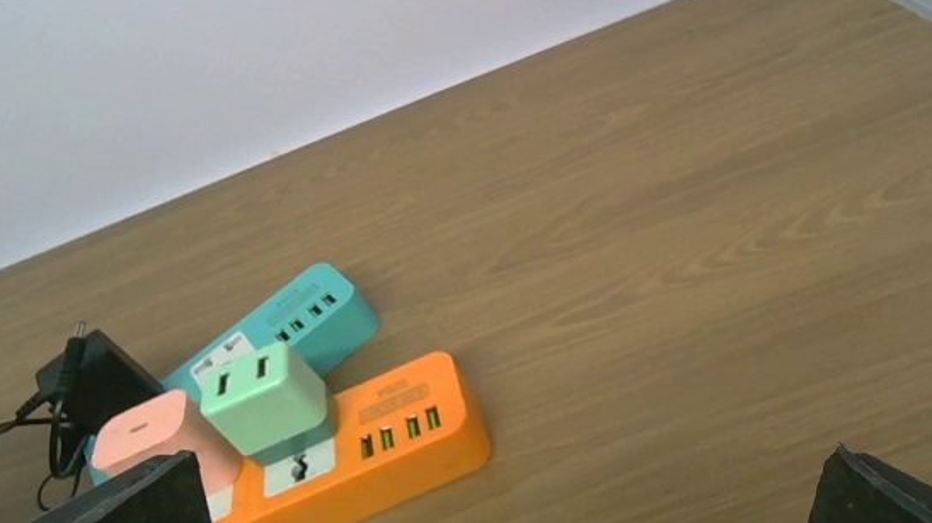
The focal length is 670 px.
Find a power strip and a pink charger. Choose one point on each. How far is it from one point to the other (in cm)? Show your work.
Power strip: at (413, 433), depth ≈ 28.4 cm
Pink charger: at (167, 425), depth ≈ 27.6 cm
Difference in the image plane ≈ 10.2 cm
Depth difference = 28.4 - 27.6 = 0.8 cm
Straight-line distance = √(difference in the image plane² + depth difference²) = √(10.2² + 0.8²) = 10.2 cm
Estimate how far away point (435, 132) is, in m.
0.522
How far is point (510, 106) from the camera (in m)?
0.514
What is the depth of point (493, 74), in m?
0.559
